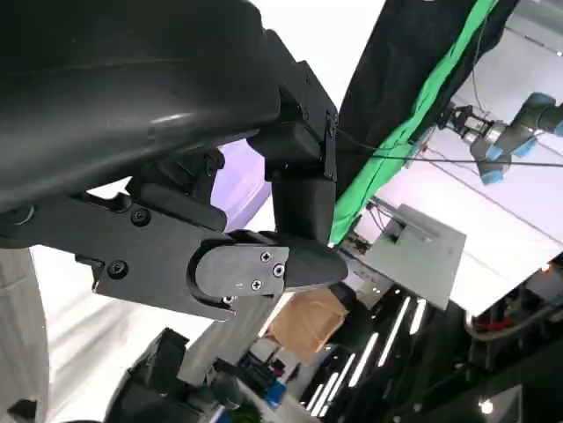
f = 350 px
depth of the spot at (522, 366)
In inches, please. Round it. 127
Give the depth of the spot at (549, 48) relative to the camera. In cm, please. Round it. 165
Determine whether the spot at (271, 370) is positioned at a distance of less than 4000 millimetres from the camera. No
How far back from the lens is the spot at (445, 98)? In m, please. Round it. 1.11
